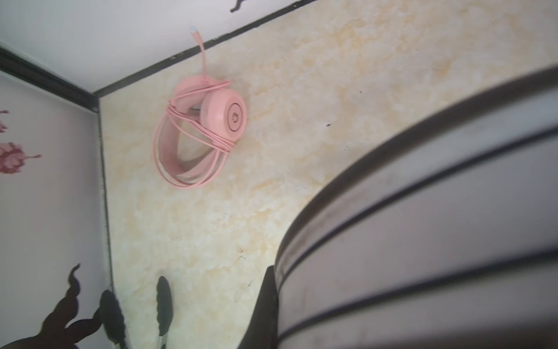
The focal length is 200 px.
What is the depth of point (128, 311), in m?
0.397
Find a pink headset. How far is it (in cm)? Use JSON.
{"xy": [219, 119], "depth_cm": 34.7}
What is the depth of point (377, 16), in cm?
43.5
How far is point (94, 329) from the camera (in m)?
0.417
